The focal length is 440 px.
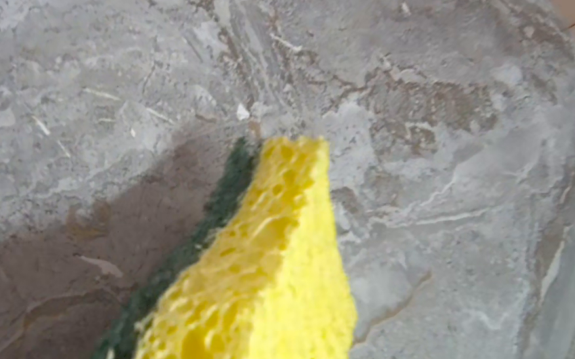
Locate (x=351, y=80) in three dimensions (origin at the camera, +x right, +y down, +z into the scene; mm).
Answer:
(24, -39, 220)

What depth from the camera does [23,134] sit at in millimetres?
109

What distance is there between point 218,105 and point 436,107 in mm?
137

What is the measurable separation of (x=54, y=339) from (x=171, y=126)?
0.074 m

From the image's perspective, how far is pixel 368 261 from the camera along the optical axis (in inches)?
7.42

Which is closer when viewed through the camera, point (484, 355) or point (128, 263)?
point (128, 263)

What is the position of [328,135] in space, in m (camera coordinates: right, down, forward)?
(0.014, -0.015, 0.197)

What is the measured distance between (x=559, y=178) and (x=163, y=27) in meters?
0.269

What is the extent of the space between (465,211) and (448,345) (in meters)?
0.067

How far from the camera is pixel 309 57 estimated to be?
20.5 cm

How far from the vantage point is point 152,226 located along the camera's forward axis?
0.127 m

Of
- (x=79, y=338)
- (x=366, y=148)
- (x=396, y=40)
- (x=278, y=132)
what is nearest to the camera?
(x=79, y=338)

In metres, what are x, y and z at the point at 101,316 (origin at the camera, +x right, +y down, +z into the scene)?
(-0.048, 0.034, 0.106)

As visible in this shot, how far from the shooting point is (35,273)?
0.098 metres

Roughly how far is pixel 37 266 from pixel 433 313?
6.47 inches

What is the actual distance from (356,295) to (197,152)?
0.262 ft

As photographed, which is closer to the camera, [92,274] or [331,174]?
[92,274]

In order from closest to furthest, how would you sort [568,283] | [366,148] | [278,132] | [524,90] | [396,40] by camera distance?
[278,132]
[366,148]
[396,40]
[568,283]
[524,90]

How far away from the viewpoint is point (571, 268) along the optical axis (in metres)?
0.301

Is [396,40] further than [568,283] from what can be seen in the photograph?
No

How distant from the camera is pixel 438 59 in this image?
279 mm

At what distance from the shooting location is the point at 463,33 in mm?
307

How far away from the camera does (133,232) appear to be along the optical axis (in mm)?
121
